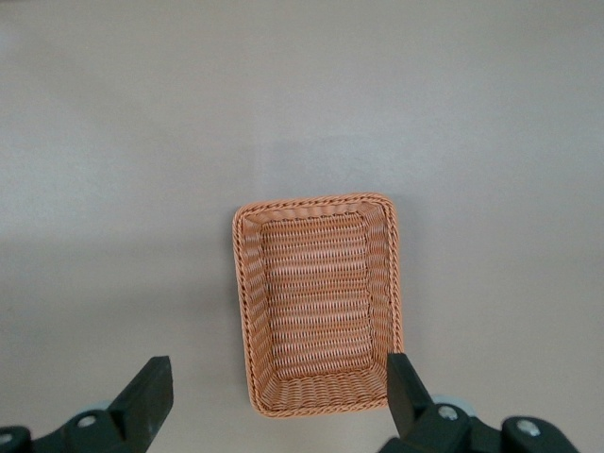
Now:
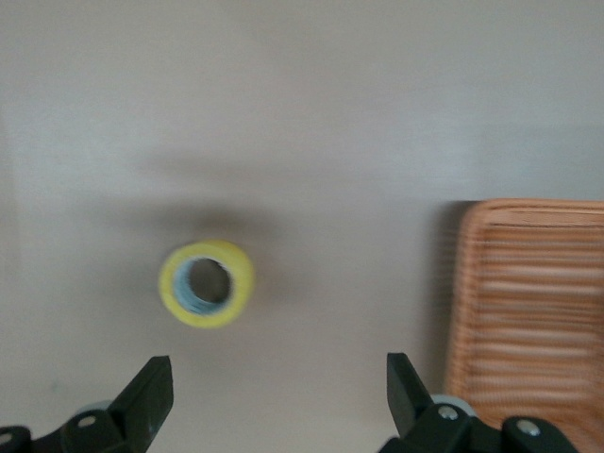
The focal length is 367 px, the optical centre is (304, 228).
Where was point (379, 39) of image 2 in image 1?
[161, 87]
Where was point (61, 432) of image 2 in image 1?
on the gripper
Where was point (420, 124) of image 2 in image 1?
[204, 149]
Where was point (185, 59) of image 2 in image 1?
[8, 119]
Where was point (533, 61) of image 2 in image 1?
[283, 91]
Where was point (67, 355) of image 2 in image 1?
out of view
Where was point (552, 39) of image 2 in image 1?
[294, 72]
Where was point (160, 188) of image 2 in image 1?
[5, 224]
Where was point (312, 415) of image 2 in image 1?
hidden
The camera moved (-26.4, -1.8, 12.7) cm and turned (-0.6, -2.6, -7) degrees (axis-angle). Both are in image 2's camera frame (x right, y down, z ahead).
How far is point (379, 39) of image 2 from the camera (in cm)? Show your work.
In image 1: (161, 87)
Lens distortion: small
With the camera's turn undone = (161, 87) rotated by (0.6, 2.6, 7) degrees = (197, 70)
Parallax in x = 197 - 379 = -182 px
Pixels from centre = 197 - 304 = -107 px
Depth = (focal length × move right - pixels from centre × move ahead) / parallax = (367 × (-26.4) - (-107) × 12.7) / (-182) = (-9688.8 - (-1358.9)) / (-182) = -8329.9 / (-182) = 45.8 cm
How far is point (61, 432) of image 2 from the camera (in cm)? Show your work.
In image 1: it moves with the camera, so can't triangulate
Depth by eye ≈ 10.0 cm
